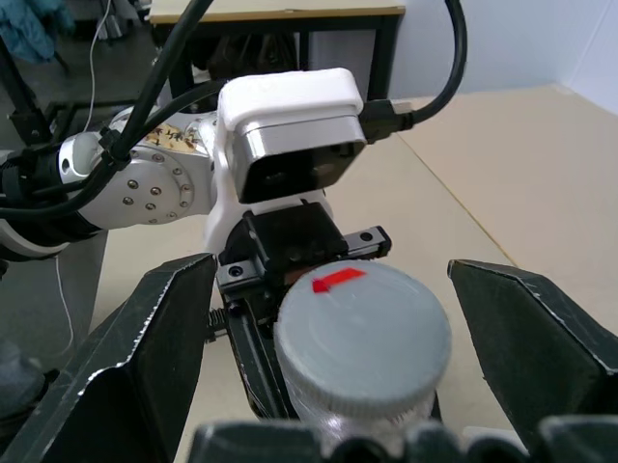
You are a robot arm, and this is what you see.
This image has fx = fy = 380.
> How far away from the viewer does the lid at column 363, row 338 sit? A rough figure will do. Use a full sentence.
Measured from the camera, the lid at column 363, row 338 is 9 cm away.
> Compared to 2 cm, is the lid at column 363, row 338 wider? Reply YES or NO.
YES
